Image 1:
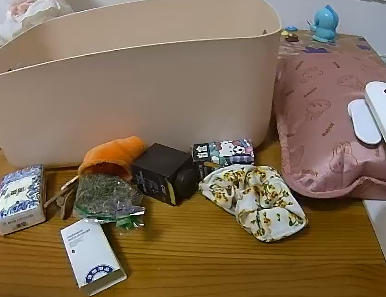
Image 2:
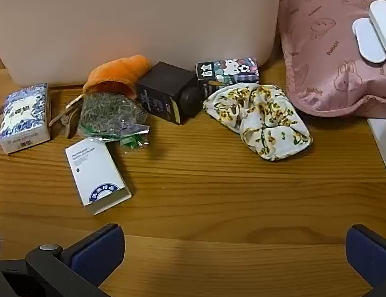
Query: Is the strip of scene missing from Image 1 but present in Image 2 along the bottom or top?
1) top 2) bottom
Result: 2
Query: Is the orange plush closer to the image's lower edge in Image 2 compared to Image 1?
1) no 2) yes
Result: 1
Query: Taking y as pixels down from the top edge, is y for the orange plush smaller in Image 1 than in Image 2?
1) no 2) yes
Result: 1
